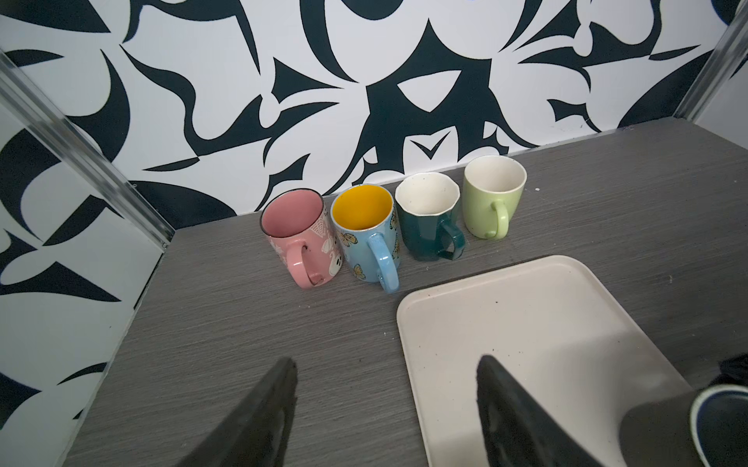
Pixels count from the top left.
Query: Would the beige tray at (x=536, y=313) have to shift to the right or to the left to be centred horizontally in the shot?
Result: Left.
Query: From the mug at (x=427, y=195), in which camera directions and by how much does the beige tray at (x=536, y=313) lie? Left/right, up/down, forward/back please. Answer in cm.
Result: Right: 13.2 cm, then down: 14.8 cm, then back: 5.0 cm.
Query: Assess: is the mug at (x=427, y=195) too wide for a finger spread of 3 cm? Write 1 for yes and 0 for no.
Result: 1
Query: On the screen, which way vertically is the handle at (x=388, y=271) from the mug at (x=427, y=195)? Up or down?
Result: Down.
